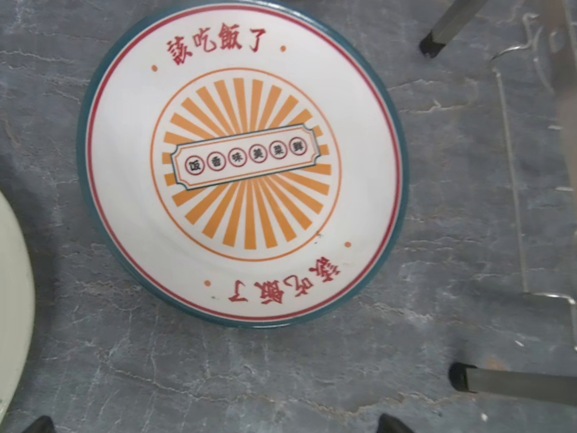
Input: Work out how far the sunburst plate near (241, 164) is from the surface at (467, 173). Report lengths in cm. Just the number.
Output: 16.9
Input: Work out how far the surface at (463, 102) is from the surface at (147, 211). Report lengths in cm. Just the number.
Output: 25.2
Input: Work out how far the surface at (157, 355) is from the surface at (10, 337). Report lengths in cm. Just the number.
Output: 7.4
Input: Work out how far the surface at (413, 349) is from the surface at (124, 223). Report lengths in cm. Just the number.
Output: 19.0
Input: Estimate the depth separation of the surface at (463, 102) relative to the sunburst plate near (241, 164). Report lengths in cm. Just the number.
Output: 8.1
